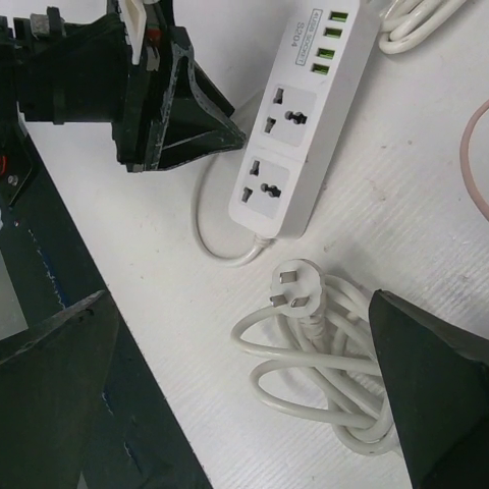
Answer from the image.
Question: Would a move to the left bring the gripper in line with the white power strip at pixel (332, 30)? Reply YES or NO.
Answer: NO

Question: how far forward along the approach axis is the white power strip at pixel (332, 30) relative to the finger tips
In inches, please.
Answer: roughly 7.4 inches

